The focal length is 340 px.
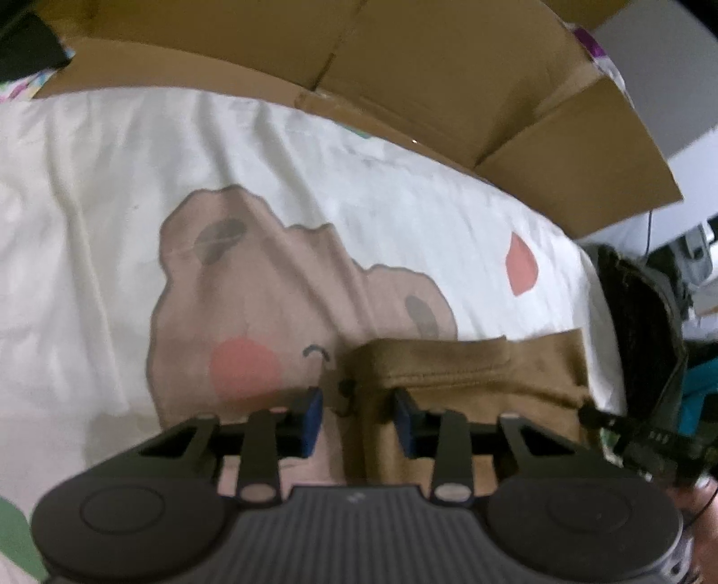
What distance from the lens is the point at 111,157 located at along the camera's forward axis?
144 millimetres

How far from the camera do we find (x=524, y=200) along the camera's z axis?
0.367m

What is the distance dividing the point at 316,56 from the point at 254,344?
276 millimetres

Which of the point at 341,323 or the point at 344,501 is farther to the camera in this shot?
the point at 341,323

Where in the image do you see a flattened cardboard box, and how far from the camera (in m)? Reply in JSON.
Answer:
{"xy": [404, 67], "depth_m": 0.254}

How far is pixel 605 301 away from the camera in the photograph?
1.211 feet

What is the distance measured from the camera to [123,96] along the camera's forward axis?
160 mm

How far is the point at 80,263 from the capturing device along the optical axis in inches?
4.78

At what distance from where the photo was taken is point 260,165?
0.194m

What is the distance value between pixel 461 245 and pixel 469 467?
224mm

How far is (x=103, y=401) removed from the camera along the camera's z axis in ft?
0.365

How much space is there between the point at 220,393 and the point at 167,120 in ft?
0.609

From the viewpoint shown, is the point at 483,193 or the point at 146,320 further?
the point at 483,193

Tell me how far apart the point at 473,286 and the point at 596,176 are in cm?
24.2

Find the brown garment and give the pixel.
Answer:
[466,382]

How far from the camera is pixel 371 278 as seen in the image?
0.207 meters

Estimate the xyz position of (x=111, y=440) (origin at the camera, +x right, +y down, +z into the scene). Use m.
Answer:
(-0.109, 0.056, 0.107)

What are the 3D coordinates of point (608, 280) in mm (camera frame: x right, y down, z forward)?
(349, -46, 372)

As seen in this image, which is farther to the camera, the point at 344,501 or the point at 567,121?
the point at 567,121

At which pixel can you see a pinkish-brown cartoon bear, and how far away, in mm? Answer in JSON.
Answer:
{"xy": [251, 287], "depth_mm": 166}
